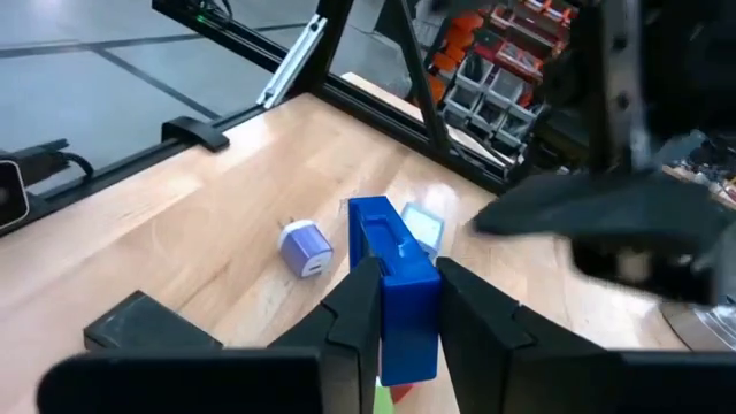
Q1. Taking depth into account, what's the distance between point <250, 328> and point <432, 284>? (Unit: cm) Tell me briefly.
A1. roughly 18.8 cm

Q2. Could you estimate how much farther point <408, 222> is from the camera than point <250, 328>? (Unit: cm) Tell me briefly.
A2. 11.5 cm.

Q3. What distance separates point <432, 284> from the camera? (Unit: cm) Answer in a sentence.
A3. It's about 9.2 cm away.

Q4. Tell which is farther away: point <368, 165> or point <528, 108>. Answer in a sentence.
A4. That's point <528, 108>.

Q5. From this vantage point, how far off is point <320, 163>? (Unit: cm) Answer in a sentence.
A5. I'd say 42.9 cm.

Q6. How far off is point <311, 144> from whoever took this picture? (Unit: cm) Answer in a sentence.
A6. I'd estimate 45.5 cm.

